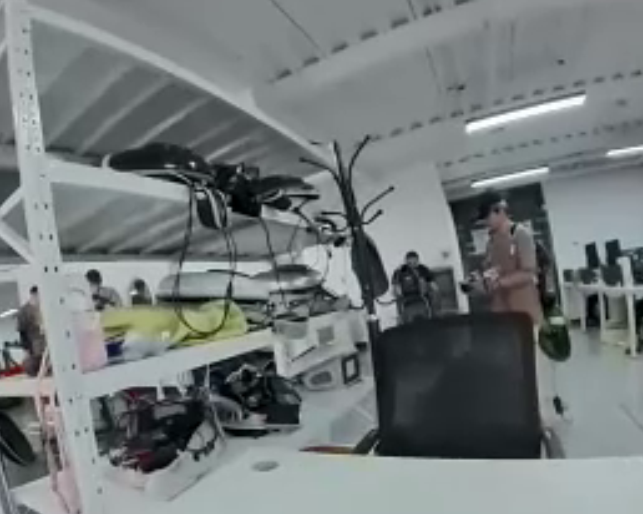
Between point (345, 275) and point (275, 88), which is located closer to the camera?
point (345, 275)

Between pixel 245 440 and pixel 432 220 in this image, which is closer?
pixel 245 440

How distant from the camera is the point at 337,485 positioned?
628mm

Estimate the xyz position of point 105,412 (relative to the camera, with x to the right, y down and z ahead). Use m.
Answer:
(-1.765, 1.297, 2.640)

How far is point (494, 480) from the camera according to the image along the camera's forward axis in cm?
59.7

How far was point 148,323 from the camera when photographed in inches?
36.77

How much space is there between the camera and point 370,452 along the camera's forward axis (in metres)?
1.167

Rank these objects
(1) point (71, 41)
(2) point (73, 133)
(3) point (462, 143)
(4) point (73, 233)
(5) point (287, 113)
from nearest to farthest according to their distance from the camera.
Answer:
(1) point (71, 41) < (4) point (73, 233) < (2) point (73, 133) < (5) point (287, 113) < (3) point (462, 143)

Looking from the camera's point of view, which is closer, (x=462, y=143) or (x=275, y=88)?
(x=275, y=88)

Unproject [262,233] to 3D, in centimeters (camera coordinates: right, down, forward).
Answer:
(-24.3, -10.4, 166.3)

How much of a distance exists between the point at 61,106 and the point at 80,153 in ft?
1.177

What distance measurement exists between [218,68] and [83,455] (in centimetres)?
273.9

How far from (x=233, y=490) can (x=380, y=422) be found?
0.726m

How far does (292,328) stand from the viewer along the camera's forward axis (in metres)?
1.239

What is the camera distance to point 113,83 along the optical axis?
41.02 inches

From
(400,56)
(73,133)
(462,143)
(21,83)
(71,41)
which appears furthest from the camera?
(462,143)

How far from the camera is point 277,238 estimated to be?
1.735 metres

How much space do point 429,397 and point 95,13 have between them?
7.443 feet

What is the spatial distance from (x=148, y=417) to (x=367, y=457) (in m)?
0.818

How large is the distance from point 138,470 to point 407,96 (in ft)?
13.282

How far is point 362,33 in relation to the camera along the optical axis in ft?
9.639

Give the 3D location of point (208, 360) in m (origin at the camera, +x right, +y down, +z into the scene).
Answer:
(-0.268, 0.251, 0.884)

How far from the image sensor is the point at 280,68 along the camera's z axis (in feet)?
10.218
